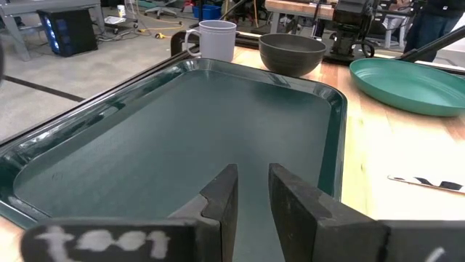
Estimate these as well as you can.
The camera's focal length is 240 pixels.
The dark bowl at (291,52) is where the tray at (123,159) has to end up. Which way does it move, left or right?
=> right
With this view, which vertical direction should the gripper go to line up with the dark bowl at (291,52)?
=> up
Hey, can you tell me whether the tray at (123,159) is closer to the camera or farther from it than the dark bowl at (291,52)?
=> closer
